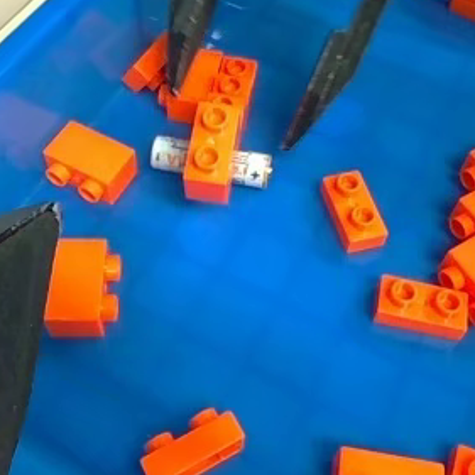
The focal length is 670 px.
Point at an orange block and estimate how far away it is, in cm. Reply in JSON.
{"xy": [173, 462], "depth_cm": 18.6}
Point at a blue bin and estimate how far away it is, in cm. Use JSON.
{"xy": [249, 305], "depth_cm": 22.8}
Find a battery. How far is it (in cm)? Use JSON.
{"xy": [252, 166], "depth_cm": 24.7}
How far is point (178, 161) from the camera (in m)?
0.25
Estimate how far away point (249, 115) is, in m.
0.27
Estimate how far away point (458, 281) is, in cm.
22.4
